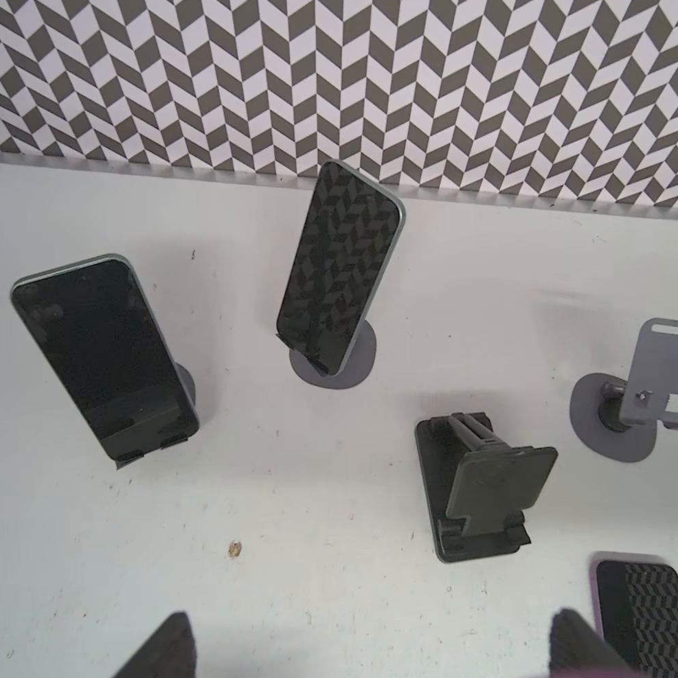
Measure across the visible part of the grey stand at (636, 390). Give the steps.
Real span: about 13.4 cm
Edge pixels: (622, 461), (652, 318)
Span in the image = sqrt((652 - 622)^2 + (461 - 318)^2) = 146 px
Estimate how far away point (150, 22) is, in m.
0.429
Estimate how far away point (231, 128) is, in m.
0.515
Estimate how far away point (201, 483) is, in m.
0.389
